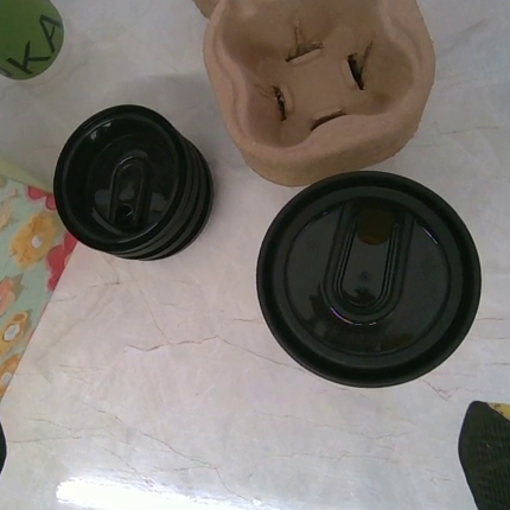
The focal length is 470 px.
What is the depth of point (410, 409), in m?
0.282
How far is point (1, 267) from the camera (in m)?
0.279
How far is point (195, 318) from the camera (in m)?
0.320
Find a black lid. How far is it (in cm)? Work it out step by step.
Location: (369, 273)
Opposite edges: (257, 279), (480, 279)
Apparent span = 480 − 257 = 223 px
True span ≈ 8.7 cm
Depth = focal length × true span / apparent span = 470 × 8.7 / 223 = 18.3 cm
